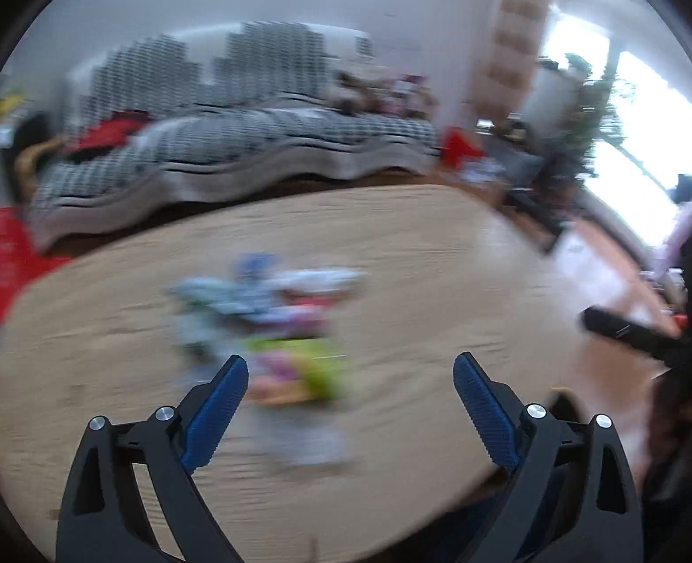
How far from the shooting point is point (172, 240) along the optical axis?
1.292ft

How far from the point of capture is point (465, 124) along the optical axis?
1.97 metres

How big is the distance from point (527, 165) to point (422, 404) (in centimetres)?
254.2

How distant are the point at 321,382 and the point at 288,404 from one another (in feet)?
0.15

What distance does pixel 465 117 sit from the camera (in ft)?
6.27

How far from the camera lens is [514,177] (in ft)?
6.76

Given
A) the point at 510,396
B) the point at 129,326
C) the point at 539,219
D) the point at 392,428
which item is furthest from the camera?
the point at 539,219

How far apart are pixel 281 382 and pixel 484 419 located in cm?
17.6

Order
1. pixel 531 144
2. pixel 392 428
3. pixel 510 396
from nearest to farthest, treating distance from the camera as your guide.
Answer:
pixel 510 396 < pixel 392 428 < pixel 531 144

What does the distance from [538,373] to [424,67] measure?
1.99 m

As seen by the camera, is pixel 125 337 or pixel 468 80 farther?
pixel 468 80

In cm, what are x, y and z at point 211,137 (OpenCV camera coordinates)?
(-41.6, -44.5, 68.4)

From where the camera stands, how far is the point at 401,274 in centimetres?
40.3

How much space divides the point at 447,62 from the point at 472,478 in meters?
2.30

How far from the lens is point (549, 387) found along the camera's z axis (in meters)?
0.29

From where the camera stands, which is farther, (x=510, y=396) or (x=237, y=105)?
(x=237, y=105)

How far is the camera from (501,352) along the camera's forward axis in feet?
1.06

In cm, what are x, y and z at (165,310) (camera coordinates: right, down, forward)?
(-23.9, 3.8, 30.3)

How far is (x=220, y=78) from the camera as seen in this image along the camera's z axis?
0.87 m

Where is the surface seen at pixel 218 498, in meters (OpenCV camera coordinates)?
(-0.118, 0.200, 0.171)

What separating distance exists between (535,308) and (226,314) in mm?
479

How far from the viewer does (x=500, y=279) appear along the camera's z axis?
0.43 meters

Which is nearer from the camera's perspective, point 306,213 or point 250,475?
point 250,475
